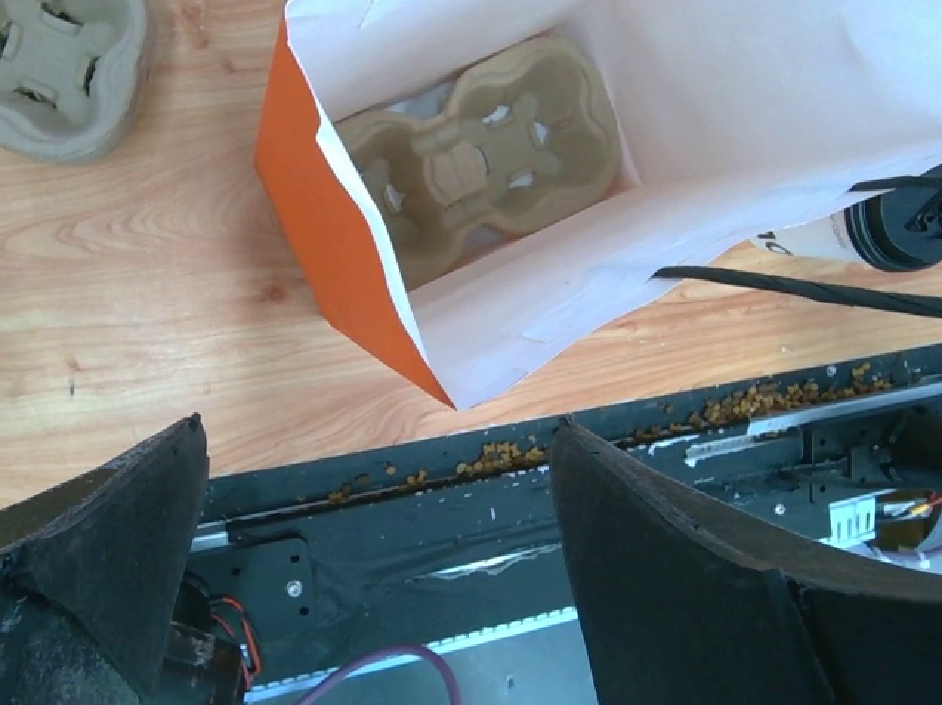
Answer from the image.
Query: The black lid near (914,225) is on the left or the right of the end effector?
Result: The answer is right.
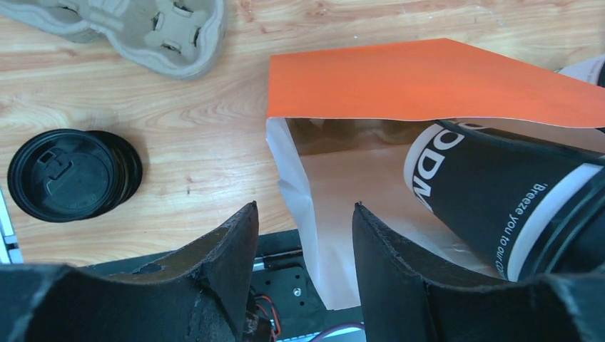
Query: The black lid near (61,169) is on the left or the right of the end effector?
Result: The answer is left.
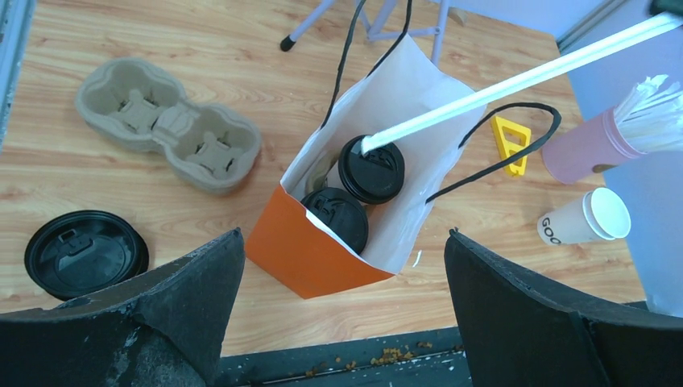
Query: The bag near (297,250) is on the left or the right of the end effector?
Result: The answer is left.
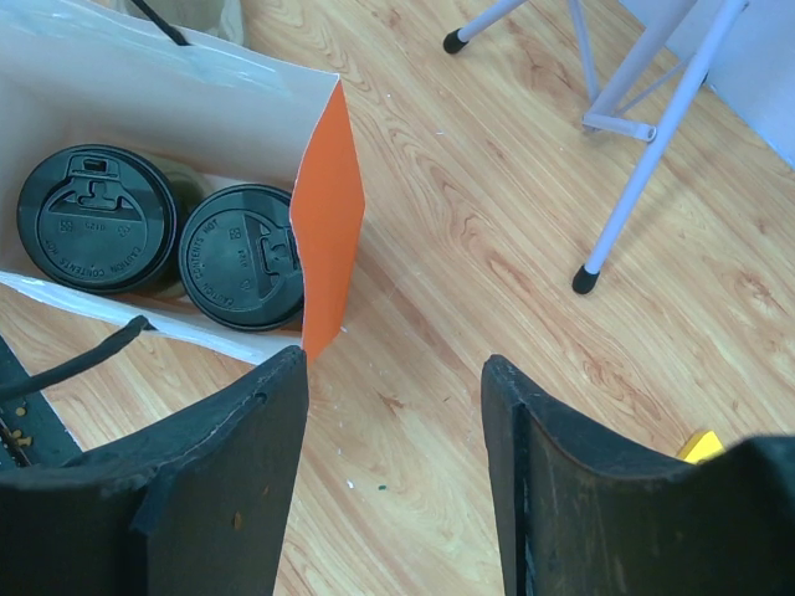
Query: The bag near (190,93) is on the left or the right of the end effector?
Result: The answer is left.
